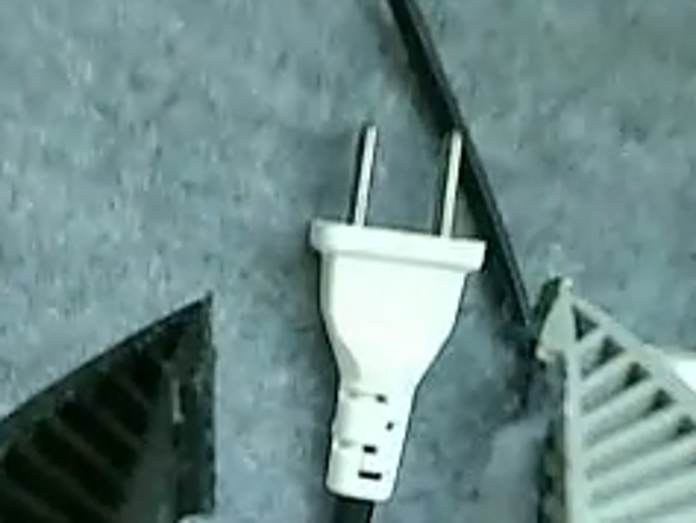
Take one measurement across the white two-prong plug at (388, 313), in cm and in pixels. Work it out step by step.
Actual size ≈ 1.8 cm
Edges: (323, 317), (457, 309)
Apparent size = sqrt((457 - 323)^2 + (317 - 309)^2) = 134 px
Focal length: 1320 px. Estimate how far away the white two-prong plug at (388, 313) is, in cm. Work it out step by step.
Depth = focal length * actual size / apparent size = 1320 * 1.8 / 134 = 17.7 cm
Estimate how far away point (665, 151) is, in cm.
19.8
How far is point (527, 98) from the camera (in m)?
0.196
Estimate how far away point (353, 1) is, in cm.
19.3
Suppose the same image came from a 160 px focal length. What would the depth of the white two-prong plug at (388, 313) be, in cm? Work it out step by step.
Depth = focal length * actual size / apparent size = 160 * 1.8 / 134 = 2.1 cm
